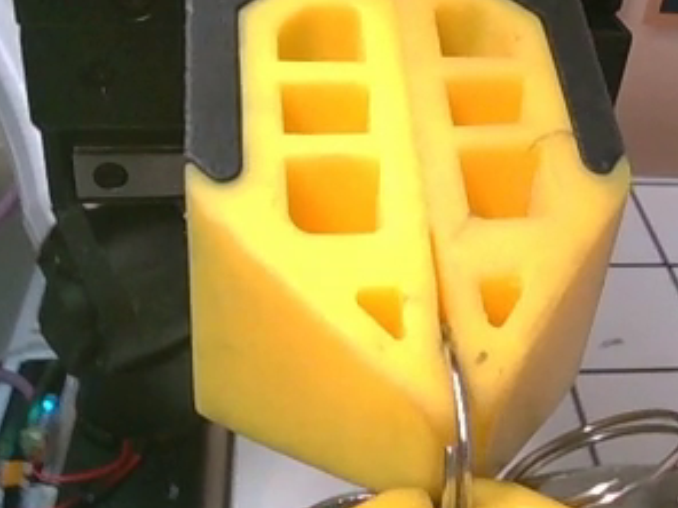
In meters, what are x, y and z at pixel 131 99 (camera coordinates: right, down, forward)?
(-0.033, -0.025, 0.148)

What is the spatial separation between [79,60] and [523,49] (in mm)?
70

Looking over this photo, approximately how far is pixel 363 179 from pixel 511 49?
0.029m

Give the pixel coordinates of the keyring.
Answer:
(459, 451)

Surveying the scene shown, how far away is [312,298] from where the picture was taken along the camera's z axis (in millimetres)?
90

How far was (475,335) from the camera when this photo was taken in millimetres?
89

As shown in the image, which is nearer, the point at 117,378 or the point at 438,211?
the point at 438,211

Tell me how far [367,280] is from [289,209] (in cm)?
1.4

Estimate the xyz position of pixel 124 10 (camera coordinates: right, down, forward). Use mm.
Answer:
(-32, -36, 136)

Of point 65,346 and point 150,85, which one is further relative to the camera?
point 65,346

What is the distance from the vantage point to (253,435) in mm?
106

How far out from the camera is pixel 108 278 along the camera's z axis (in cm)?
40.1

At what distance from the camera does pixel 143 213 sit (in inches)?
16.30

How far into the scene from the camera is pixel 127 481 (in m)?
0.472

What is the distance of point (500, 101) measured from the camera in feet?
0.358

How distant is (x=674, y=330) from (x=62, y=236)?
0.390 metres

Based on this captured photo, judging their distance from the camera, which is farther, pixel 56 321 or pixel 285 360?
pixel 56 321

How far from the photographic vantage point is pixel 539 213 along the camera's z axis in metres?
0.102
